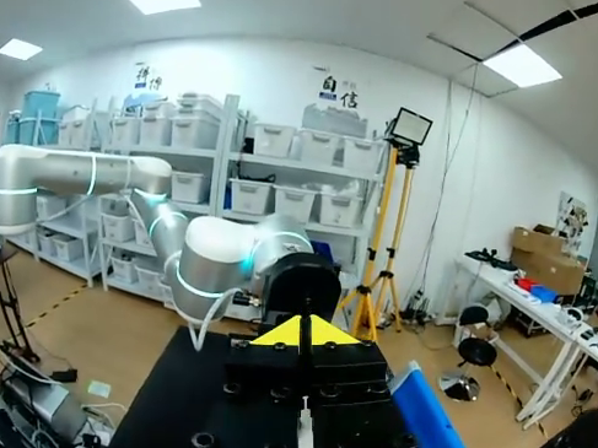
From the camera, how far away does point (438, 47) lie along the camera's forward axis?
1.620 meters

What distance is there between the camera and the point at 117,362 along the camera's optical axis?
1.223 meters

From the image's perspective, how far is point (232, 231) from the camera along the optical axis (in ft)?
1.293

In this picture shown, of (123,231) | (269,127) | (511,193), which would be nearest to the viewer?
(269,127)

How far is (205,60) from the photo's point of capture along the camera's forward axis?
2.093 metres

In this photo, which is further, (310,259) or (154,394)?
(154,394)

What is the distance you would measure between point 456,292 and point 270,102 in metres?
2.817

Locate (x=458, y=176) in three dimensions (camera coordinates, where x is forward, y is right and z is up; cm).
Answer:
(233.3, 168.0, 50.9)

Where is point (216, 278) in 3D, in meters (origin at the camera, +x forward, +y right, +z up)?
(0.359, -0.120, -0.078)

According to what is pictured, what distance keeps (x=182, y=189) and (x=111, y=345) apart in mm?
1323

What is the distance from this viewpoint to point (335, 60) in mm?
2115

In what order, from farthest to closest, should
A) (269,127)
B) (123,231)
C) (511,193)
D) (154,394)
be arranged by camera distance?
(511,193) > (123,231) > (269,127) > (154,394)

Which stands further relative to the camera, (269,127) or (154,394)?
(269,127)

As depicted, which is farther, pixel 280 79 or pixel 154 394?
pixel 280 79

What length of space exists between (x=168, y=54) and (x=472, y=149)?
3421mm

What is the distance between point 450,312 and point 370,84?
104.13 inches

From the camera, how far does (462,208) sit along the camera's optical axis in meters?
2.395

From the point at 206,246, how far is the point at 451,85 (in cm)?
294.0

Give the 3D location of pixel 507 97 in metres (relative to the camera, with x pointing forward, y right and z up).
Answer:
(1.947, 2.344, 1.440)

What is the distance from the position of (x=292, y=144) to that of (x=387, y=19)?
4.278 ft

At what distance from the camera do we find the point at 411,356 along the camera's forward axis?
5.998 ft

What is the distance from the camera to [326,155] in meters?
1.803

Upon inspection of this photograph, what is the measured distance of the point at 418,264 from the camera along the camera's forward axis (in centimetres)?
247.0
